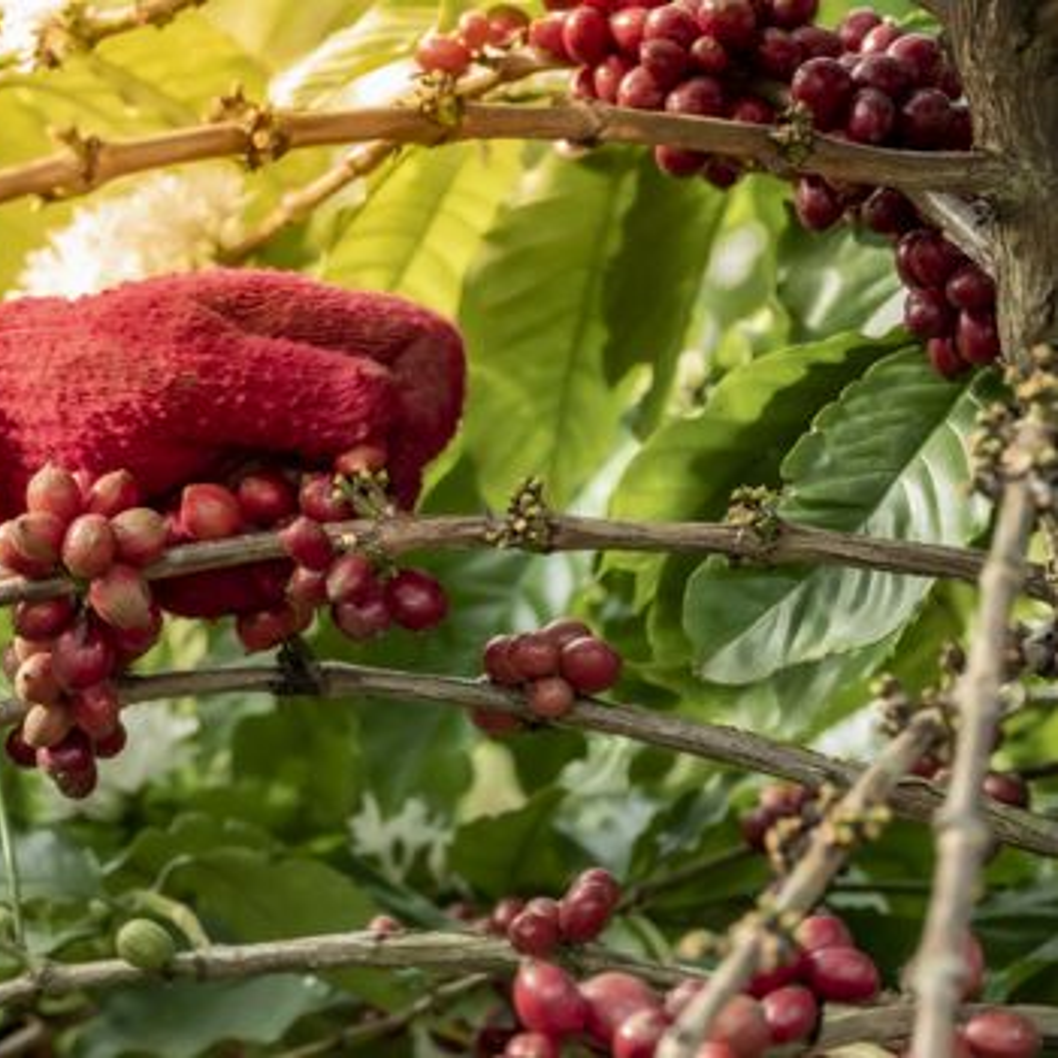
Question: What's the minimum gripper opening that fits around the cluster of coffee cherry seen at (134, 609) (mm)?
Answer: 63 millimeters

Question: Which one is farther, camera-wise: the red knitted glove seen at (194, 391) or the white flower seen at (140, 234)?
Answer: The white flower

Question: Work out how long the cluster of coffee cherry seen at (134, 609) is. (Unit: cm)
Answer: 9.6 centimeters

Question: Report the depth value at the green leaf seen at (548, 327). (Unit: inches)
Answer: 42.5 inches

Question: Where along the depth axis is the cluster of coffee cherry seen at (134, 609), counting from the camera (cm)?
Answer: 80.0 centimeters

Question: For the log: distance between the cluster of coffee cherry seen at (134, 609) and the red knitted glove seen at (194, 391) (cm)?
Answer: 7.5 centimeters

